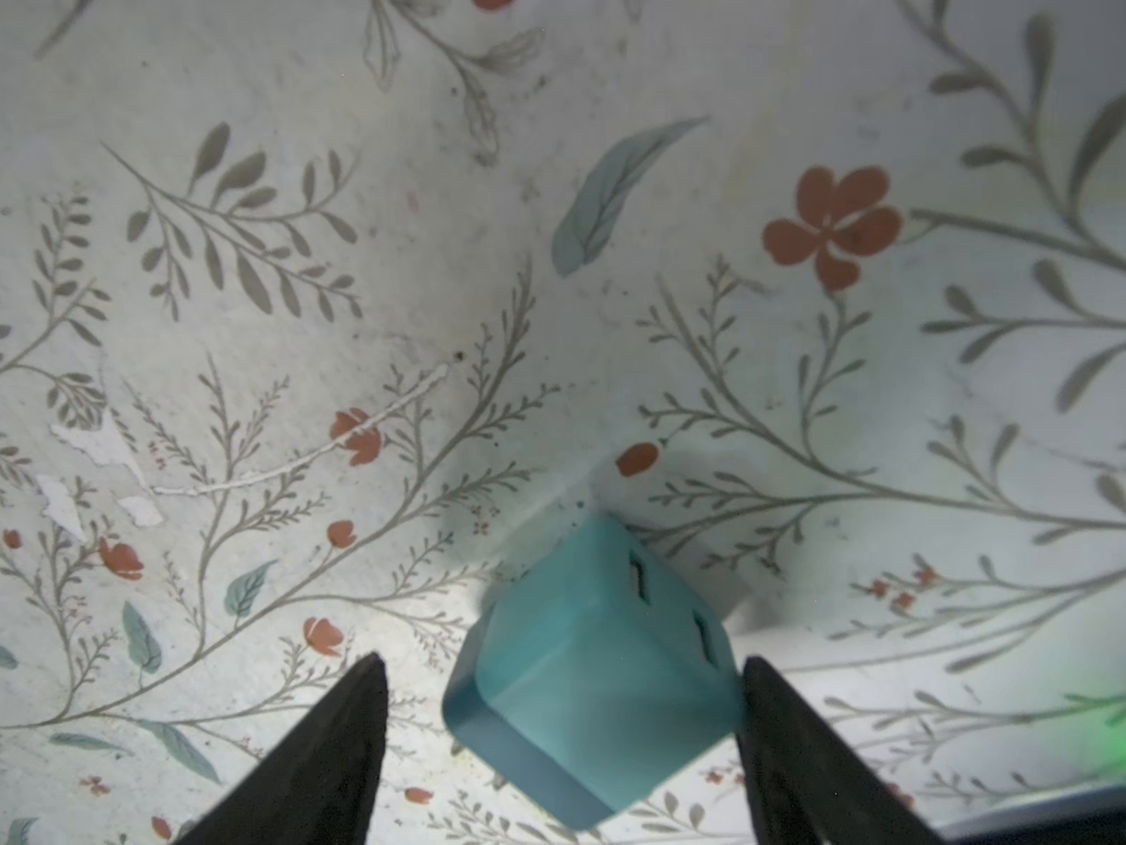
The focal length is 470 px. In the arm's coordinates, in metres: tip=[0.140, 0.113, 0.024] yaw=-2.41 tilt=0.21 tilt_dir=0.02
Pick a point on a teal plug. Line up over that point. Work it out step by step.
Teal plug: at (595, 688)
Going straight down, the gripper lands at: (557, 682)
Offset right in the image ≈ 0.008 m
Offset up in the image ≈ 0.009 m
Image right, in the arm's axes = (cos(yaw), sin(yaw)) = (cos(-2.41), sin(-2.41)) = (-0.744, -0.668)
Image up, in the arm's axes = (-sin(yaw), cos(yaw)) = (0.668, -0.744)
Move = offset right × image right + offset up × image up = 0.008 × (-0.744, -0.668) + 0.009 × (0.668, -0.744) = (0.000, -0.012) m
New position = tip + move = (0.140, 0.113) + (0.000, -0.012) = (0.140, 0.101) m
Length of the move = √(0.000² + (-0.012)²) = 0.012 m
Already lined up (within 0.02 m)? 0.012 < 0.02, so yes
